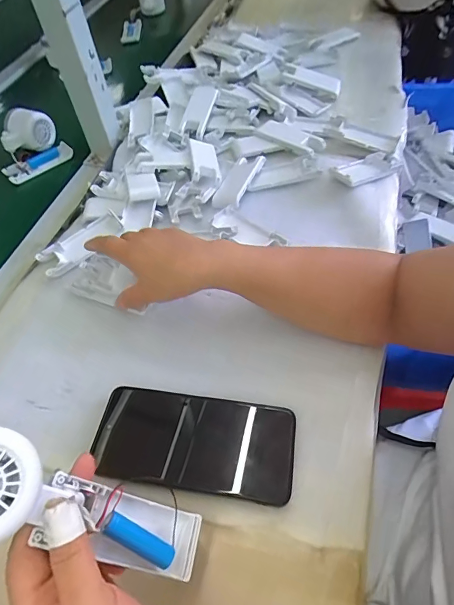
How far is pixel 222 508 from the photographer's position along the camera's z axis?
1.043 feet

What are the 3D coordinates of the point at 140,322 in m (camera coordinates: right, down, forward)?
(-0.090, 0.021, 0.422)

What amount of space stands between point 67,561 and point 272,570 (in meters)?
0.151

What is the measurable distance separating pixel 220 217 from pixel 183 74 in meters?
0.371

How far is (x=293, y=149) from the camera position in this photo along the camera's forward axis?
0.570 metres

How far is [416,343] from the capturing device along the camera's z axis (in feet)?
1.194

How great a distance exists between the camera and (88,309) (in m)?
0.437

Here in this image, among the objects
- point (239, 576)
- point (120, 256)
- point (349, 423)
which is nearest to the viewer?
point (239, 576)

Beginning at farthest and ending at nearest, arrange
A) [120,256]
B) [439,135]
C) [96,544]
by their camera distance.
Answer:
[439,135], [120,256], [96,544]

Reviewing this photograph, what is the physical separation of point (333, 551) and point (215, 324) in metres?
0.219

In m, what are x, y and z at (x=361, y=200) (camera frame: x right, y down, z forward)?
(0.162, -0.123, 0.491)

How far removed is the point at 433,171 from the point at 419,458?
18.78 inches

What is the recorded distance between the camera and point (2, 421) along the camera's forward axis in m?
0.368

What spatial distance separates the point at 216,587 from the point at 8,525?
15.7 centimetres

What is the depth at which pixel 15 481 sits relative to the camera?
0.675ft

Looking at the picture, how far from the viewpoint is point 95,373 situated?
0.394 metres

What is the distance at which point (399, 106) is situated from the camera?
2.025ft

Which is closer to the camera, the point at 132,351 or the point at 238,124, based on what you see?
the point at 132,351

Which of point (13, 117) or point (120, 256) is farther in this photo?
point (13, 117)

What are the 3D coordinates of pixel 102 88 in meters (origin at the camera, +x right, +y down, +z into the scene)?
(-0.175, -0.301, 0.572)

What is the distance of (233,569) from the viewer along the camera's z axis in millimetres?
289

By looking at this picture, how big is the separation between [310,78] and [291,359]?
50.8cm

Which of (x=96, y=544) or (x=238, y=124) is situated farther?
(x=238, y=124)
